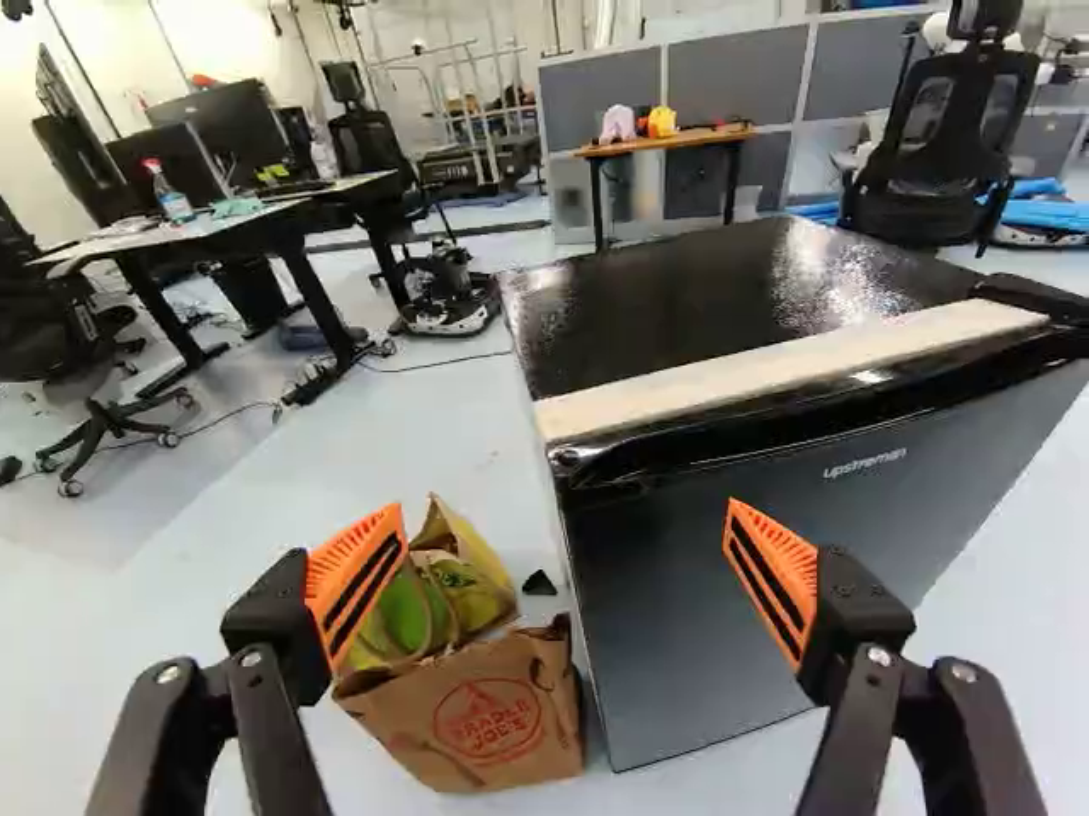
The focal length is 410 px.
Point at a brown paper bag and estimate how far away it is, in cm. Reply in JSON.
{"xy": [478, 718], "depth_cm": 66.8}
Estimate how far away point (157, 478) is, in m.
1.598
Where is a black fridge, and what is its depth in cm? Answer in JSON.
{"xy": [887, 459], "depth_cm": 30.9}
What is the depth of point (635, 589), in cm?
34.4
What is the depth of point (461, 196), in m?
5.248
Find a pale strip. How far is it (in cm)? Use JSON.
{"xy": [708, 383], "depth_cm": 29.3}
